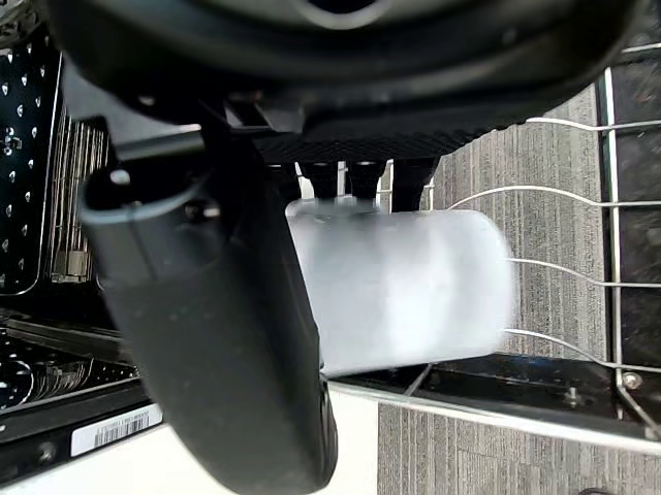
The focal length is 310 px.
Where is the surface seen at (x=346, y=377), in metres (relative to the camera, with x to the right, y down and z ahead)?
(0.004, 0.055, 0.135)

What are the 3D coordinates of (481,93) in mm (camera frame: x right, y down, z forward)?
(21, -23, 45)

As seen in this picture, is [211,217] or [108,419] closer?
[211,217]

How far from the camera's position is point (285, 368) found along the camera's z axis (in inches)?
2.48

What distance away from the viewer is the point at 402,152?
90 millimetres

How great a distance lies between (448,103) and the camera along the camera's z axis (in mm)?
47

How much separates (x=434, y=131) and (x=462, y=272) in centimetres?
7.6

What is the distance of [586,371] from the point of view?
150 mm

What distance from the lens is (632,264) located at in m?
0.158

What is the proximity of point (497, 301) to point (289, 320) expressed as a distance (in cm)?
9.5

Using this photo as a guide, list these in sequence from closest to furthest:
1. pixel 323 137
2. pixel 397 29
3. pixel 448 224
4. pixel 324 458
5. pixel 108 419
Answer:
pixel 397 29, pixel 323 137, pixel 324 458, pixel 448 224, pixel 108 419

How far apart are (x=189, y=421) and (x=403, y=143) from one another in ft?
0.264

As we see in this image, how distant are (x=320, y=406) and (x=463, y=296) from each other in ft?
0.231

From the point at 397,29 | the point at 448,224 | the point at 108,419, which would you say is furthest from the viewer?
the point at 108,419

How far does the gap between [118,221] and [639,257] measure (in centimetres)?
21.6

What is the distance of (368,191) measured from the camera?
13.5 centimetres

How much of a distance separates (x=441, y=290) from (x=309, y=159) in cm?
7.1

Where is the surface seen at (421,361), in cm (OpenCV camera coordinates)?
(3.4, 4.5, 12.7)

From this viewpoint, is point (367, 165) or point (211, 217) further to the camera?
point (367, 165)

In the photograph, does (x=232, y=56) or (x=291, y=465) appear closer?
(x=232, y=56)

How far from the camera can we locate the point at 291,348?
64 mm

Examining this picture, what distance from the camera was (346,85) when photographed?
4.5cm

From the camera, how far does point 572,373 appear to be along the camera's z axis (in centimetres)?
14.9
